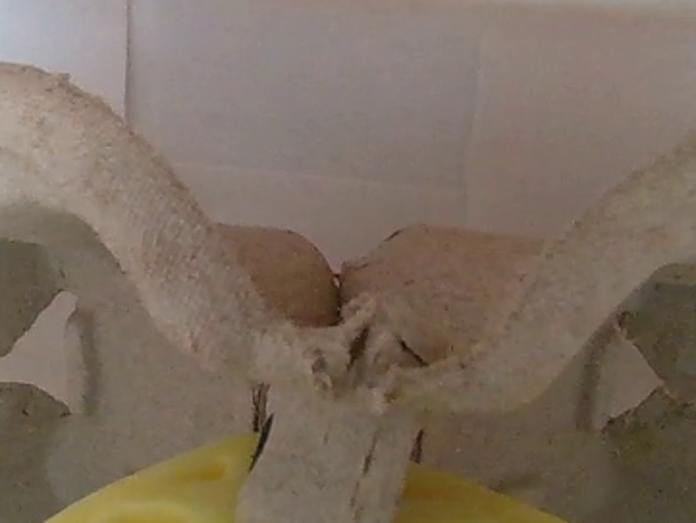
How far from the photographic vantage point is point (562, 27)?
14.1 cm

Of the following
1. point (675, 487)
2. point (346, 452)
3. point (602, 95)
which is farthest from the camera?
point (602, 95)

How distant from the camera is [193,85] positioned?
146mm

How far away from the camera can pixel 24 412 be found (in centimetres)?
12.4

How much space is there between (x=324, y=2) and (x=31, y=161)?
0.287 feet

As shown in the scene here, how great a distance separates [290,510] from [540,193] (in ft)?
0.338

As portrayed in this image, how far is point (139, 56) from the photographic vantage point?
0.145 m

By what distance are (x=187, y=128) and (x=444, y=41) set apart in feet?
0.174

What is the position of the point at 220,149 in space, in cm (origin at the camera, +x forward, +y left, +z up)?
(14.9, 2.6, 2.2)

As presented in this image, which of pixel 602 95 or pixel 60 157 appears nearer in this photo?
pixel 60 157

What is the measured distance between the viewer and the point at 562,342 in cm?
6.6

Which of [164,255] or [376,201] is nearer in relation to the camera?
[164,255]

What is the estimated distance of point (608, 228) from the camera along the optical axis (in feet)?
0.218

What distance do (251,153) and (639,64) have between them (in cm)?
7.7

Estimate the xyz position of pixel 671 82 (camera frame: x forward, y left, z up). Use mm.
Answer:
(144, -62, 34)

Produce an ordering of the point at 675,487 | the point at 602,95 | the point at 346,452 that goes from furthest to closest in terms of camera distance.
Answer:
the point at 602,95 → the point at 675,487 → the point at 346,452

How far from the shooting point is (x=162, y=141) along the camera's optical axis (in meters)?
0.149

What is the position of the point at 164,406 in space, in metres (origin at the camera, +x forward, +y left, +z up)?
(0.116, 0.028, -0.022)

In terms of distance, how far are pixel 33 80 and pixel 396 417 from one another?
4.4cm

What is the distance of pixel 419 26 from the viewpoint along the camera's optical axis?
142 mm

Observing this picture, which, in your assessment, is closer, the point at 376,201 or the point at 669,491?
the point at 669,491

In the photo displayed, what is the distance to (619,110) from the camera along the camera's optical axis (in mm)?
145

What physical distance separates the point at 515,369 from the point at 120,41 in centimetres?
11.1
